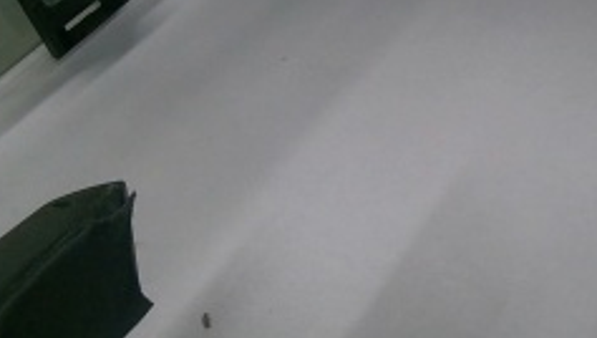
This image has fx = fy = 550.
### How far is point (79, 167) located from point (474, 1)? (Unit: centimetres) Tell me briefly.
Just about 12.7 cm.

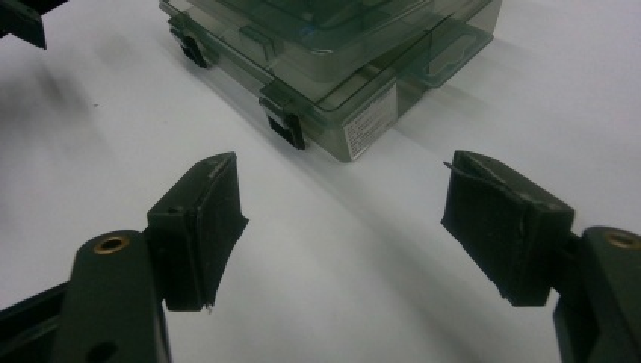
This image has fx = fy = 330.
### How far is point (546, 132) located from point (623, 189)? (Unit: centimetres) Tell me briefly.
Just about 3.9 cm.

